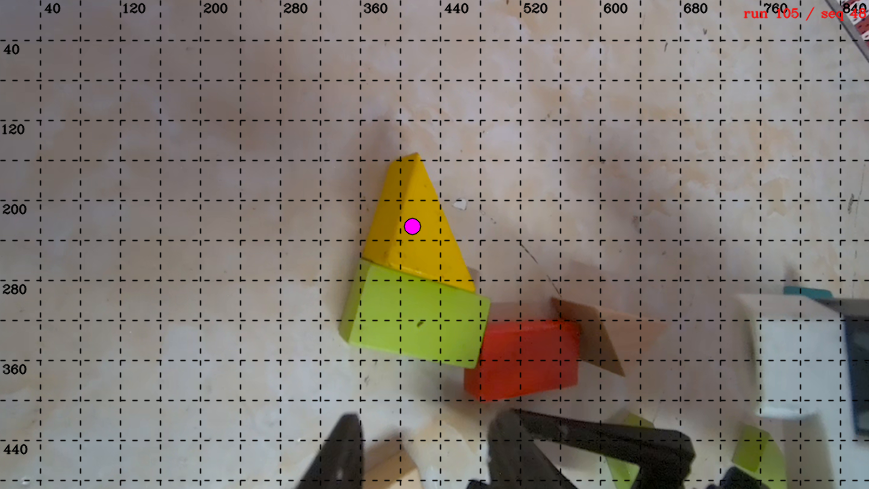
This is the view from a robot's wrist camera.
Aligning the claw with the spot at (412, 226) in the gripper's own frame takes 0.2 in to the left and 0.6 in up.
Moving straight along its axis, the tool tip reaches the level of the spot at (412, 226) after 2.7 in.
